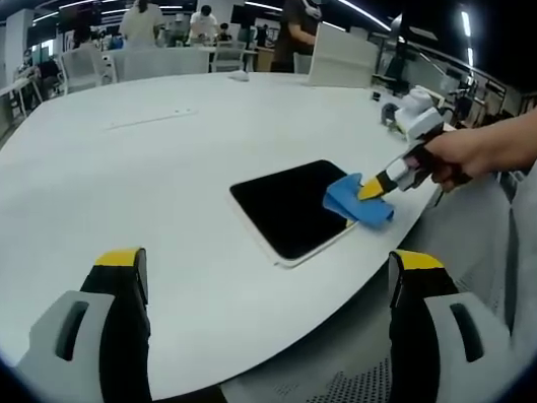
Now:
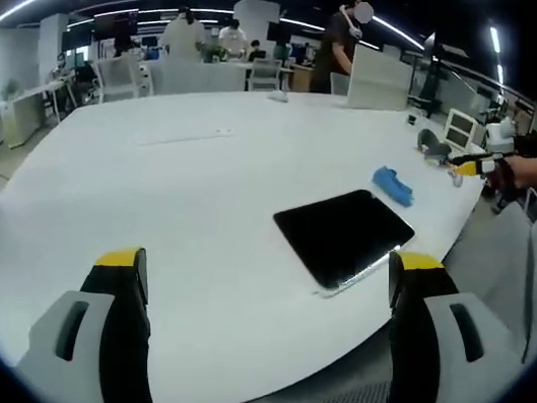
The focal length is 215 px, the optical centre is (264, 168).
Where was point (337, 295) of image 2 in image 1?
[299, 266]
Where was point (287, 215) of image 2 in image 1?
[244, 187]
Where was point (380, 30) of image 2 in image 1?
[346, 12]
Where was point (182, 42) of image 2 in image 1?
[140, 28]
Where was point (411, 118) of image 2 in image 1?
[376, 94]
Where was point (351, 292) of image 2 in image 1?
[314, 262]
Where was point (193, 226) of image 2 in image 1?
[151, 204]
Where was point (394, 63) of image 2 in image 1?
[357, 42]
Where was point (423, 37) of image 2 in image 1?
[390, 18]
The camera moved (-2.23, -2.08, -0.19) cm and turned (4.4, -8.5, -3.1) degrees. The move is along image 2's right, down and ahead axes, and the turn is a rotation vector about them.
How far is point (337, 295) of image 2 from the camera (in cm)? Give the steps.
Same point in image 1: (299, 266)
Lens distortion: too large to triangulate
Estimated depth: about 23.5 cm
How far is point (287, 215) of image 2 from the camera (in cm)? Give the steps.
Same point in image 1: (244, 187)
Lens distortion: small
Without the rotation = (244, 187) rotated by (-4.4, 8.5, 3.1) degrees = (274, 203)
Shift in x = 274 - 287 = -13 px
Pixels from centre = 274 - 264 = 10 px
Depth = (focal length * move right - pixels from centre * move ahead) / shift = (215 * (-2.23) - 10 * (-0.19)) / (-13) = (-479.45 - (-1.9)) / (-13) = -477.55 / (-13) = 36.7 cm
